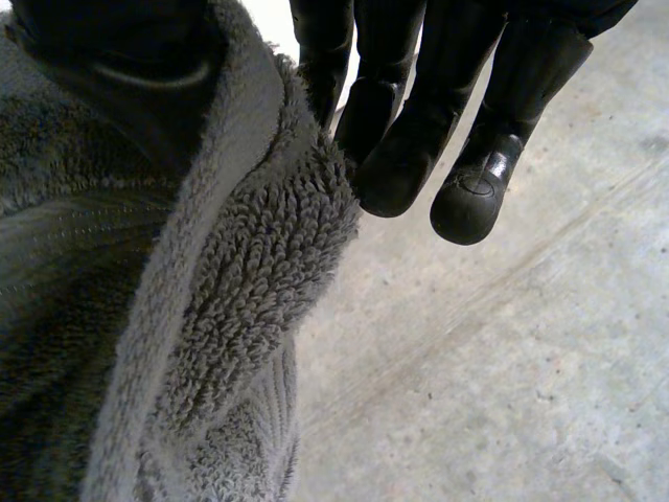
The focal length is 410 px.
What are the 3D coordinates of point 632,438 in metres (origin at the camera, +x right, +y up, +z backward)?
(0.438, -0.277, -0.591)

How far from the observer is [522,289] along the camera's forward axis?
2.369 ft

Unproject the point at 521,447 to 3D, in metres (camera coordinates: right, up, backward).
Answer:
(0.290, -0.304, -0.622)

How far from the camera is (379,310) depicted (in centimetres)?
77.4

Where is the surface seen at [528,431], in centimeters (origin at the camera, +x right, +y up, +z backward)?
(30.4, -28.3, -62.8)

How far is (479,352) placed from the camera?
2.282ft

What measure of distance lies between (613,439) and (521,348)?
171 millimetres

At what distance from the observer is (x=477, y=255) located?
77.0 cm

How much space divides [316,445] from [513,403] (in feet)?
1.089

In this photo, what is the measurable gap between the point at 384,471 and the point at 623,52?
0.972 meters

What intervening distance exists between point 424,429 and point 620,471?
0.273m

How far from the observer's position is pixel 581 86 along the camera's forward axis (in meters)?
0.868

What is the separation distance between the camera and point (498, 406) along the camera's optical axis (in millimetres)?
653

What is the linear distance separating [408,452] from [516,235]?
0.429m

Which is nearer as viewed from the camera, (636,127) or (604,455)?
(604,455)

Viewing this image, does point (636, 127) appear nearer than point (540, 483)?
No

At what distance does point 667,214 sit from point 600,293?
0.191 m

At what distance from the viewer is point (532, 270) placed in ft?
2.400

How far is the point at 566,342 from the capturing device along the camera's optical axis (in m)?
0.667

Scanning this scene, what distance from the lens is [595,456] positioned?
59.3 centimetres
